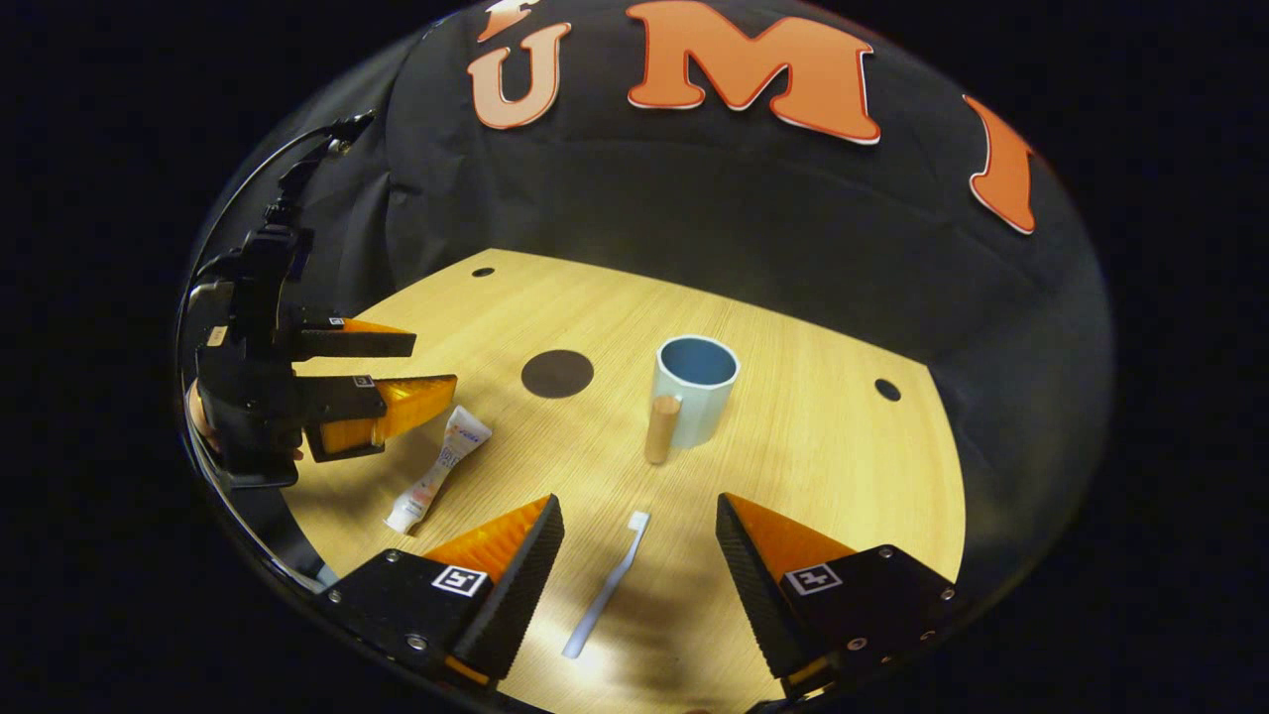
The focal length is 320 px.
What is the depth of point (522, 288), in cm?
56.6
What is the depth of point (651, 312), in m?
0.513
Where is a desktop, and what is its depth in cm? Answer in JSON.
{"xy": [822, 466], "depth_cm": 29.4}
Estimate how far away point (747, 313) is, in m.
0.530
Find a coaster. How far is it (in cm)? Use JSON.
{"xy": [557, 373], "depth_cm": 39.5}
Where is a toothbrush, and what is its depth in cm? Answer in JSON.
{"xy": [606, 585], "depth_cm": 19.5}
